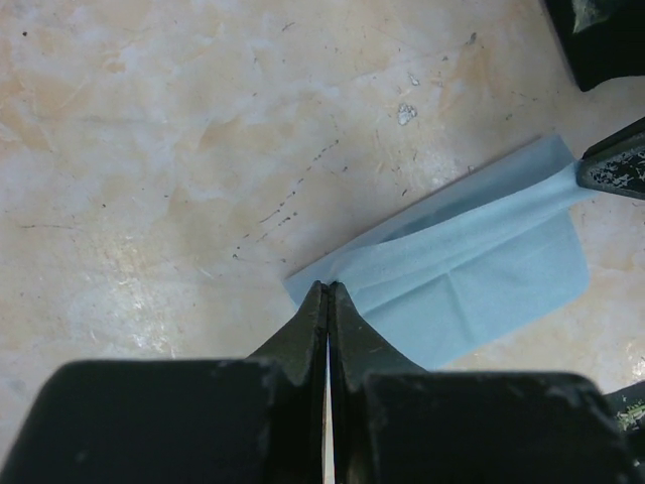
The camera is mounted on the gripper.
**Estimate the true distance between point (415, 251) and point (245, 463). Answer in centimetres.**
15.2 centimetres

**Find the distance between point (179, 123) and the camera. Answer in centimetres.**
16.3 centimetres

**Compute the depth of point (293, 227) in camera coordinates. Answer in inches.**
6.8 inches

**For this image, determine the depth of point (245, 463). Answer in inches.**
1.2 inches

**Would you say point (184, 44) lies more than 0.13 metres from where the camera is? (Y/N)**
Y

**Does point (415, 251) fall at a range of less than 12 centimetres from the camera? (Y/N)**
N

